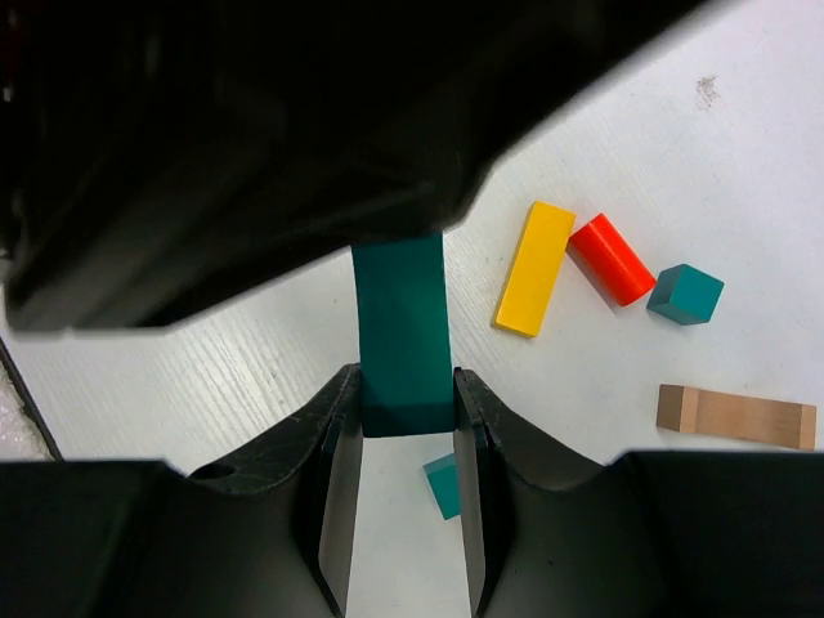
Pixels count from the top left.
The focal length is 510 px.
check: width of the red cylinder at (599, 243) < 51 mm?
Yep
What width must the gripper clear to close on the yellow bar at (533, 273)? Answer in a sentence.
The breadth of the yellow bar at (533, 273) is about 25 mm.
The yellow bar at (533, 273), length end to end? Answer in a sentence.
Measured end to end, the yellow bar at (533, 273) is approximately 74 mm.
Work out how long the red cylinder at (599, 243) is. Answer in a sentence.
The length of the red cylinder at (599, 243) is about 49 mm.
